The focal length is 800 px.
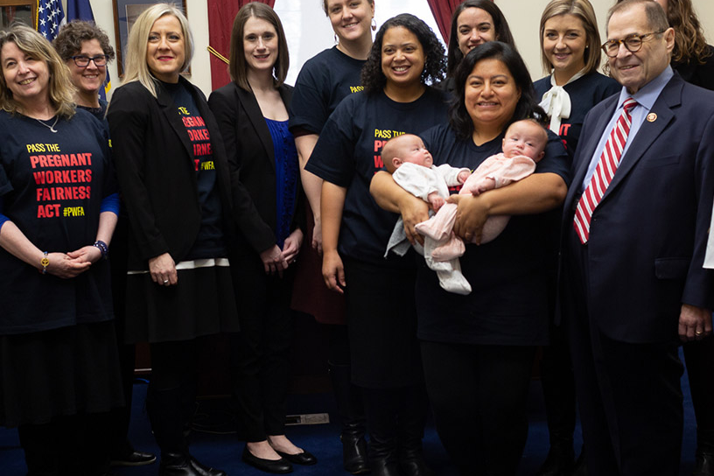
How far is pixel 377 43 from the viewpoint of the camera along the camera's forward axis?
265 cm

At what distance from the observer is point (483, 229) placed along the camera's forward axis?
2217mm

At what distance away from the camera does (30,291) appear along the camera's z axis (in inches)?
93.1

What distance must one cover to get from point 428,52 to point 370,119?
0.29 m

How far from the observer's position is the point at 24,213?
2374 mm

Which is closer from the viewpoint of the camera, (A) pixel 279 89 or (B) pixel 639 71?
(B) pixel 639 71

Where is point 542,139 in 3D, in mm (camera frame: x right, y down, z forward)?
(515, -274, 2246)

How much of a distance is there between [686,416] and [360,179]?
182 centimetres

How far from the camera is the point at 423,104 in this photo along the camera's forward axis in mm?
2655

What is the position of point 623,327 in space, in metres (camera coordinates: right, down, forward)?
(0.69, 0.23, 2.09)

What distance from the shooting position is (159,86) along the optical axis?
2.68 metres

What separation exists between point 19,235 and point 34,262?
9 centimetres

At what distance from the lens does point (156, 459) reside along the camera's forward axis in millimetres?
3092

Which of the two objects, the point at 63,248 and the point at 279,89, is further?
the point at 279,89

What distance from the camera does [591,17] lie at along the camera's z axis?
8.56 feet

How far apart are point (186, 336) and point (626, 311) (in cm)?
137

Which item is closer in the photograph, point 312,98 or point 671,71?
point 671,71

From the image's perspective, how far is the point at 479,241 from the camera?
224 cm

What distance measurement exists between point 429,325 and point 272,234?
0.74 m

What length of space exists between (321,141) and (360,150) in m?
0.15

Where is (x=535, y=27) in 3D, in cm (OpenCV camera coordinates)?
(135, -159, 611)
